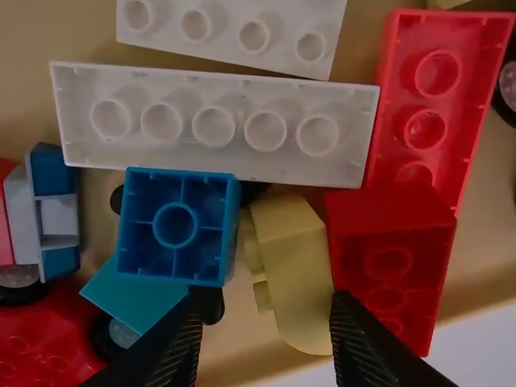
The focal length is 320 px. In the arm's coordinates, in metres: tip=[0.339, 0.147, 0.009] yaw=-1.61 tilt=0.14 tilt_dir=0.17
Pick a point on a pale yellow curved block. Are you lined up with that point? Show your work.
Pale yellow curved block: at (298, 275)
Going straight down, the gripper lands at: (266, 310)
Error right in the picture ≈ 0.009 m
Error up in the picture ≈ 0.013 m
Picture right, in the arm's axes = (cos(yaw), sin(yaw)) = (cos(-1.61), sin(-1.61)) = (-0.039, -0.999)
Picture up, in the arm's axes = (-sin(yaw), cos(yaw)) = (0.999, -0.039)
Move = error right × picture right + error up × picture up = 0.009 × (-0.039, -0.999) + 0.013 × (0.999, -0.039) = (0.013, -0.009) m
New position = tip + move = (0.339, 0.147) + (0.013, -0.009) = (0.352, 0.138) m
Distance to move = √(0.013² + (-0.009)²) = 0.016 m
Lined up (within 0.02 m)? 0.016 < 0.02, so yes
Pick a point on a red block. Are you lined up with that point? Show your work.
Red block: at (395, 267)
Going straight down, the gripper lands at: (266, 310)
Error right in the picture ≈ 0.036 m
Error up in the picture ≈ 0.016 m
Picture right, in the arm's axes = (cos(yaw), sin(yaw)) = (cos(-1.61), sin(-1.61)) = (-0.039, -0.999)
Picture up, in the arm's axes = (-sin(yaw), cos(yaw)) = (0.999, -0.039)
Move = error right × picture right + error up × picture up = 0.036 × (-0.039, -0.999) + 0.016 × (0.999, -0.039) = (0.015, -0.037) m
New position = tip + move = (0.339, 0.147) + (0.015, -0.037) = (0.354, 0.110) m
Distance to move = √(0.015² + (-0.037)²) = 0.040 m
Lined up (within 0.02 m)? 0.040 ≥ 0.02, so no
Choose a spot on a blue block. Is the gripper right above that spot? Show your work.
Blue block: at (176, 226)
Going straight down, the gripper lands at: (266, 310)
Error right in the picture ≈ -0.026 m
Error up in the picture ≈ 0.026 m
Picture right, in the arm's axes = (cos(yaw), sin(yaw)) = (cos(-1.61), sin(-1.61)) = (-0.039, -0.999)
Picture up, in the arm's axes = (-sin(yaw), cos(yaw)) = (0.999, -0.039)
Move = error right × picture right + error up × picture up = -0.026 × (-0.039, -0.999) + 0.026 × (0.999, -0.039) = (0.027, 0.025) m
New position = tip + move = (0.339, 0.147) + (0.027, 0.025) = (0.366, 0.172) m
Distance to move = √(0.027² + 0.025²) = 0.037 m
Lined up (within 0.02 m)? 0.037 ≥ 0.02, so no
